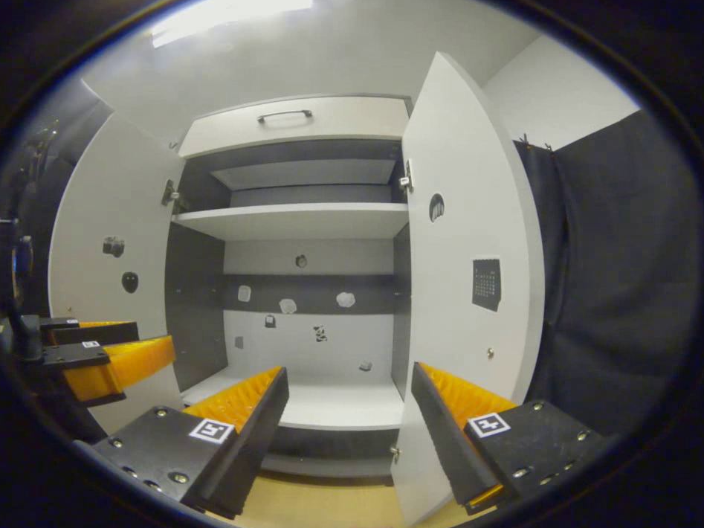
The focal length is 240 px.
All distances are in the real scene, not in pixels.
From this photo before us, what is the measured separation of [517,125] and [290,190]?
1210mm

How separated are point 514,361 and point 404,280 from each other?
40.0 cm

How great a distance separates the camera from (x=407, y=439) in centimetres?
30.6

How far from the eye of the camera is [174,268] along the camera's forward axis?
418 millimetres

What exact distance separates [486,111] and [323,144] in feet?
1.202

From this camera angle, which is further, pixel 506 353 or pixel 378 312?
pixel 378 312

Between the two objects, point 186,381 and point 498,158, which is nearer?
point 498,158

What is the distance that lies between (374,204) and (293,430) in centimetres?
61.1

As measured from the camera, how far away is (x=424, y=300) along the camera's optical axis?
12.08 inches

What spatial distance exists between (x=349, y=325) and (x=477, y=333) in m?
0.474

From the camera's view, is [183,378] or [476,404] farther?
[183,378]

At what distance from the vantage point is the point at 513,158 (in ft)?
0.415

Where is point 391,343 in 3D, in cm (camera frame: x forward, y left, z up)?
(60.9, -10.9, -24.4)

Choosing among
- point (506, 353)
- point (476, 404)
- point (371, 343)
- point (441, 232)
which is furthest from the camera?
point (371, 343)

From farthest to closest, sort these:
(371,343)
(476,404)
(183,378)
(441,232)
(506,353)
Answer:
1. (371,343)
2. (183,378)
3. (441,232)
4. (506,353)
5. (476,404)

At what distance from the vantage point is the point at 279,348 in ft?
1.974

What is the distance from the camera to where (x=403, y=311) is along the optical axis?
20.54 inches

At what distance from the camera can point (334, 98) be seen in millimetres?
414

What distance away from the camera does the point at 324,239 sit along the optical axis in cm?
64.7

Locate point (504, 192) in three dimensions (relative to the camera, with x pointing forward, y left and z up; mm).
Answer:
(137, -108, 58)

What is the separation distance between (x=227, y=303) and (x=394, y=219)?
52.7cm

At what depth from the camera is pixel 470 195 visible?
187mm

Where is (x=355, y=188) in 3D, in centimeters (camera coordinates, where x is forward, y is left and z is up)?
(67.1, -1.2, 25.3)
